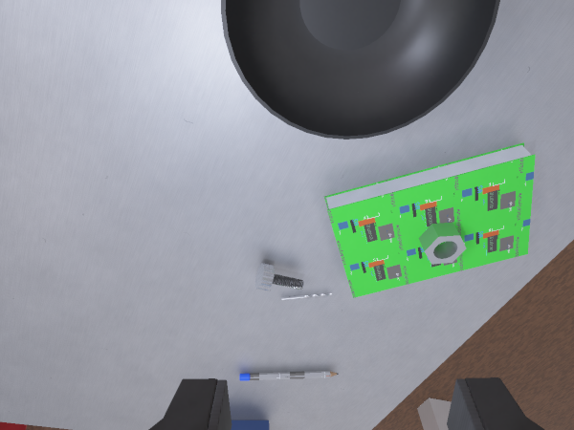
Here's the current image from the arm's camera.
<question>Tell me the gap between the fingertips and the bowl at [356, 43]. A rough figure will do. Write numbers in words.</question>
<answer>thirty centimetres</answer>
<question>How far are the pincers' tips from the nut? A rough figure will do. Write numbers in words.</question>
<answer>thirty-eight centimetres</answer>
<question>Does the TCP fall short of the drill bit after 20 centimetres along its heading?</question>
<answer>yes</answer>
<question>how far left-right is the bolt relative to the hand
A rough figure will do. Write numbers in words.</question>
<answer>left by five centimetres</answer>
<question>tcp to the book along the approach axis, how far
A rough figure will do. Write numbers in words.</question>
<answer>thirty-one centimetres</answer>
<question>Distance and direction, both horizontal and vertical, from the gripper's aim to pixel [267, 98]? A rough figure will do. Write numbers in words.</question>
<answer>left by four centimetres, up by two centimetres</answer>
